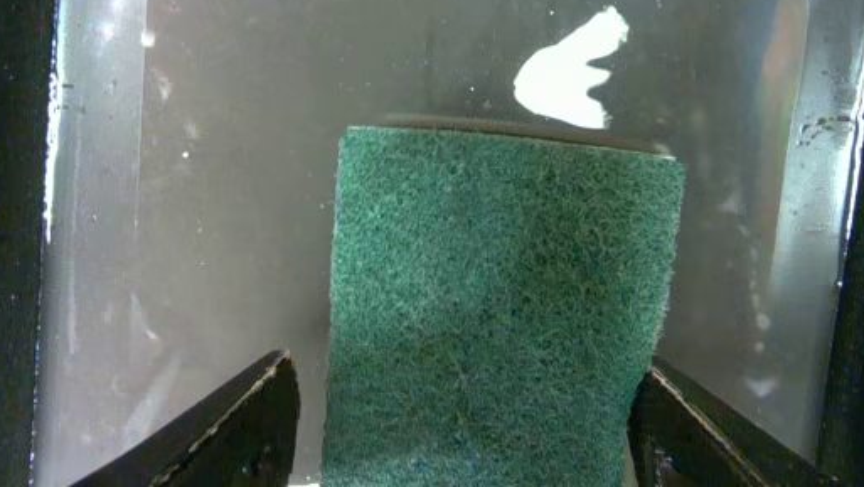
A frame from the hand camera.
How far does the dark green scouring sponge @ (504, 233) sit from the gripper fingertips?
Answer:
29 millimeters.
